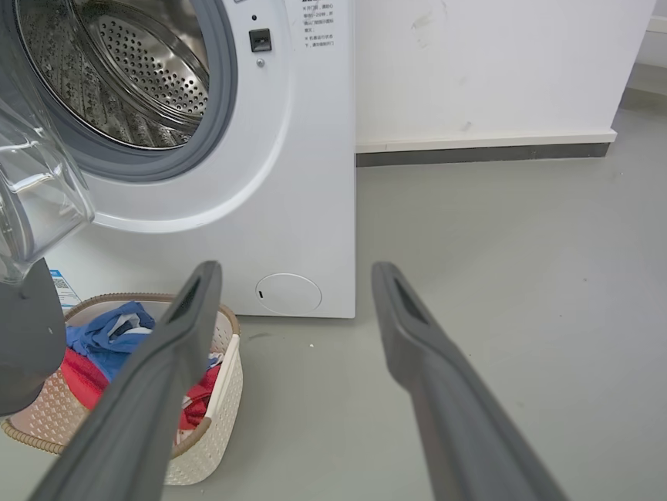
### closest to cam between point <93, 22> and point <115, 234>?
point <115, 234>

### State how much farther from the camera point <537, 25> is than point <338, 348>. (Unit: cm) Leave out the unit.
22.4

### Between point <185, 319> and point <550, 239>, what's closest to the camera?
point <185, 319>

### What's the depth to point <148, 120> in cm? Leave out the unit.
82.7

